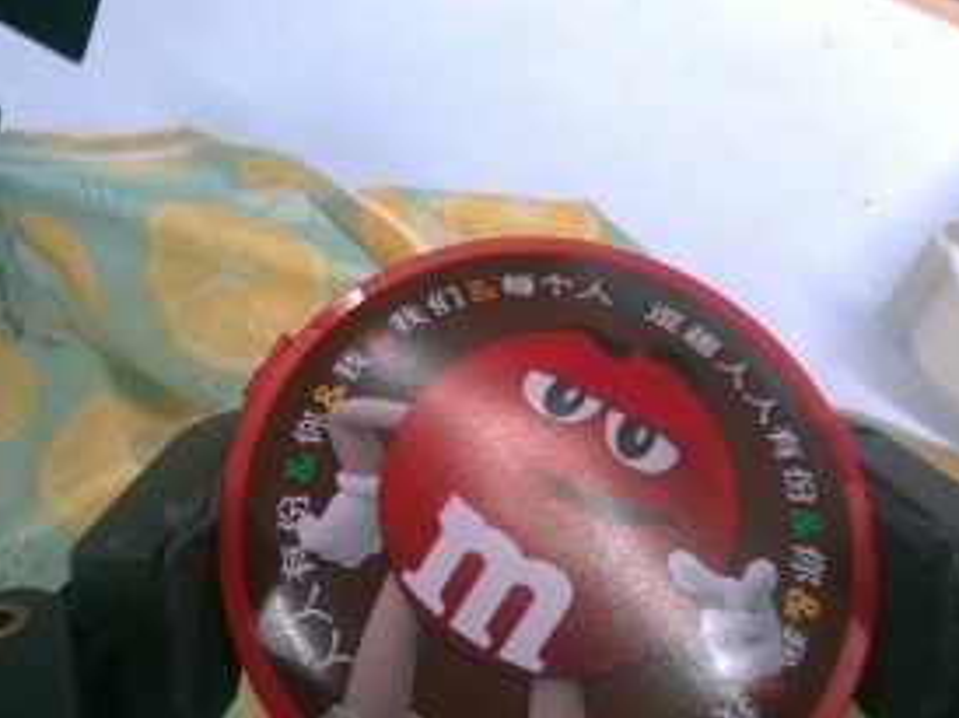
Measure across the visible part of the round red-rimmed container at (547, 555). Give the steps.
Actual size ≈ 6.4 cm
Edge pixels: (222, 534), (869, 534)
Apparent size = 869 - 222 = 647 px
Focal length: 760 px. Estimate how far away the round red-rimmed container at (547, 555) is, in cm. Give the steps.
Distance = focal length × actual size / apparent size = 760 × 6.4 / 647 = 7.5 cm
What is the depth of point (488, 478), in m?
0.076
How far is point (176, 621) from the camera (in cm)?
6.7
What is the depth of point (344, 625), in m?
0.072
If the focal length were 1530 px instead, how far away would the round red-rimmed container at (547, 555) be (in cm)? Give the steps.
Distance = focal length × actual size / apparent size = 1530 × 6.4 / 647 = 15.1 cm
